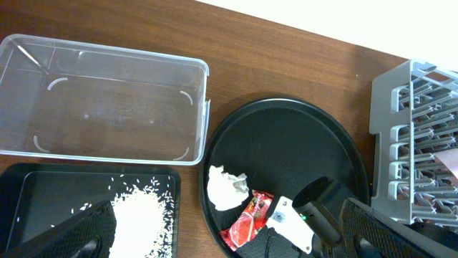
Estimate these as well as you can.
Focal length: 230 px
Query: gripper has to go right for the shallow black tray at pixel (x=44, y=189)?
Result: no
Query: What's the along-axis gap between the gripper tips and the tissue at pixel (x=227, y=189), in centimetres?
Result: 28.2
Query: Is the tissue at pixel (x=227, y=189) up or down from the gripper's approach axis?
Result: down
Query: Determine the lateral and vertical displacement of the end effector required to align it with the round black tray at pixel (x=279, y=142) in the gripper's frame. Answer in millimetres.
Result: right by 103, down by 175
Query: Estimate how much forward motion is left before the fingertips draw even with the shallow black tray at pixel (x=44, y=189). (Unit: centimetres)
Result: 23.2
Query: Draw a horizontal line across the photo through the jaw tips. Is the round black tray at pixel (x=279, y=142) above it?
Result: yes
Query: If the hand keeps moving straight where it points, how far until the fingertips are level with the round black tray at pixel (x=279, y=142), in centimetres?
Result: 37.0
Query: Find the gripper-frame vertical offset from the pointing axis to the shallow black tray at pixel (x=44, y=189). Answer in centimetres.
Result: down by 19.0
